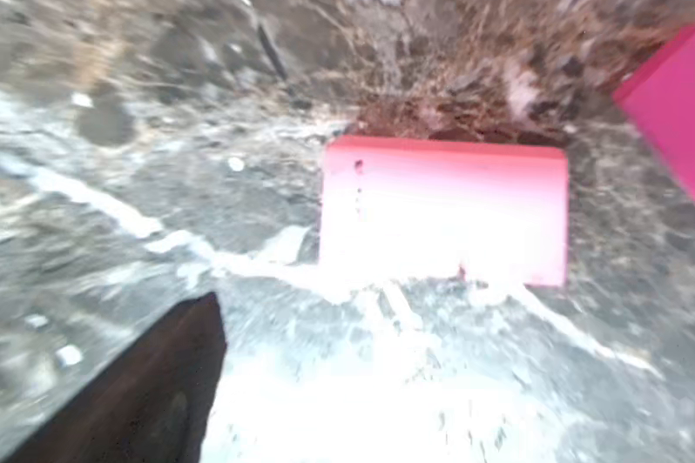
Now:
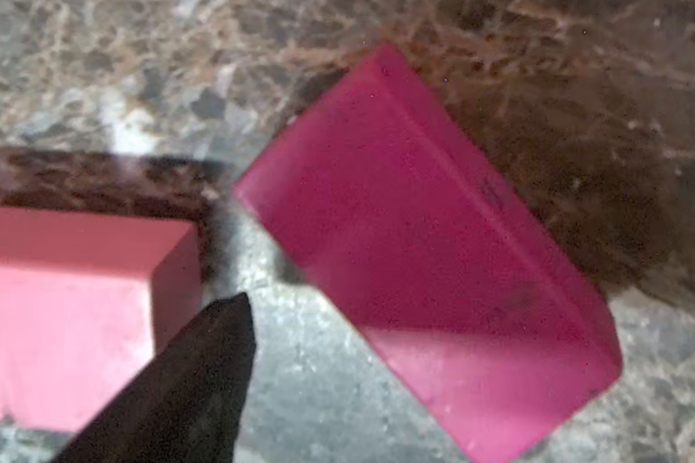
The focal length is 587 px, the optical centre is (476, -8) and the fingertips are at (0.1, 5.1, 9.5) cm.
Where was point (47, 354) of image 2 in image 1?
[494, 222]
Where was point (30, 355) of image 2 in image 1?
[483, 222]
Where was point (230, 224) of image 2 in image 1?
[582, 149]
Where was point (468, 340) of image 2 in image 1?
out of view
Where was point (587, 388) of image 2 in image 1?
out of view
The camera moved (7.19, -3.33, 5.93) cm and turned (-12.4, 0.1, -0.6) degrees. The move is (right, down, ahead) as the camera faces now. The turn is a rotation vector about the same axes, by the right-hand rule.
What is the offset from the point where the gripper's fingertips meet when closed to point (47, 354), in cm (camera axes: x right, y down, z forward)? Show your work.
Same point in image 1: (494, 222)
Lens distortion: small
Without the rotation = (494, 222) rotated by (12.4, -0.1, 0.6) degrees = (490, 85)
Shift in x = 490 - 47 = 443 px
Pixels from centre = 490 - 476 = 14 px
Depth = (focal length * move right - pixels from centre * move ahead) / shift = (587 * 7.19 - 14 * 5.93) / 443 = (4220.53 - 83.02) / 443 = 4137.51 / 443 = 9.3 cm
Right of the camera ~ -6.9 cm
Down from the camera ~ 5.4 cm
Offset = (right, down, depth) - fingertips = (-6.9, 5.4, 9.3) - (0.1, 5.1, 9.5) = (-7.0, 0.3, -0.2) cm
If I closed now, would that point be between the fingertips? no
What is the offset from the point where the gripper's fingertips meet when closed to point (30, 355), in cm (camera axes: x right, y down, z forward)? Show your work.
Same point in image 1: (483, 222)
Lens distortion: small
Without the rotation = (483, 222) rotated by (12.4, -0.1, 0.6) degrees = (480, 85)
Shift in x = 480 - 30 = 450 px
Pixels from centre = 480 - 476 = 4 px
Depth = (focal length * move right - pixels from centre * move ahead) / shift = (587 * 7.19 - 4 * 5.93) / 450 = (4220.53 - 23.72) / 450 = 4196.81 / 450 = 9.3 cm
Right of the camera ~ -7.1 cm
Down from the camera ~ 5.4 cm
Offset = (right, down, depth) - fingertips = (-7.1, 5.4, 9.3) - (0.1, 5.1, 9.5) = (-7.2, 0.3, -0.2) cm
If I closed now, would that point be between the fingertips? no
